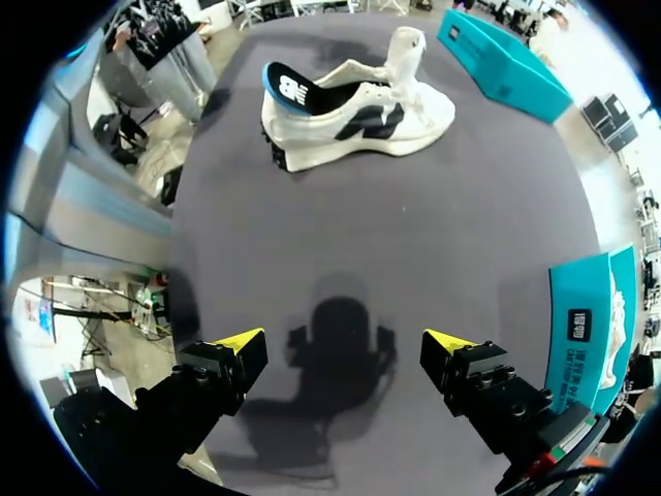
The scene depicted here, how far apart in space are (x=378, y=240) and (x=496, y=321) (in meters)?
0.214

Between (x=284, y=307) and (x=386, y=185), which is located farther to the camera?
(x=386, y=185)

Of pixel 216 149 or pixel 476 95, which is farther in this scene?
pixel 476 95

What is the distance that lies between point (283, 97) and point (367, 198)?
16.5cm

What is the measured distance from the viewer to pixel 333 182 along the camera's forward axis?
0.931ft

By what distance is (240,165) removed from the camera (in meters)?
0.291

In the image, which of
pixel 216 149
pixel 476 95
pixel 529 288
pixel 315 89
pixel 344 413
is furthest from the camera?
pixel 476 95

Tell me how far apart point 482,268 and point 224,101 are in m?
0.567

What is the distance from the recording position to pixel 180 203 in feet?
0.921

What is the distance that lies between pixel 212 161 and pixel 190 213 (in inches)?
3.74

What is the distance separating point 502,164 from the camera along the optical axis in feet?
0.969

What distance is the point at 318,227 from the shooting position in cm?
27.3

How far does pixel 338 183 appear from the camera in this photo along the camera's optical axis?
284 millimetres

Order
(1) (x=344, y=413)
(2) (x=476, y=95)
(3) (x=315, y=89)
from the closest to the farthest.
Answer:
(3) (x=315, y=89)
(1) (x=344, y=413)
(2) (x=476, y=95)

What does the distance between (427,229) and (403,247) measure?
42 mm

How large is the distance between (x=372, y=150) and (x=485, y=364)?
0.303 m

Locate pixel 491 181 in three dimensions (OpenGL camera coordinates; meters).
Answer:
(0.244, 0.121, -0.288)

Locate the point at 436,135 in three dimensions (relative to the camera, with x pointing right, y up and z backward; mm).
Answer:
(138, 178, -272)

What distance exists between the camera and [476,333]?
0.812 feet

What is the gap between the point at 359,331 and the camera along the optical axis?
250 millimetres

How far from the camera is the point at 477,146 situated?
0.986 ft

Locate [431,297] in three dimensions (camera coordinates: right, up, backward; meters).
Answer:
(0.110, -0.054, -0.257)

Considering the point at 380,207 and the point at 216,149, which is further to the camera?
the point at 216,149
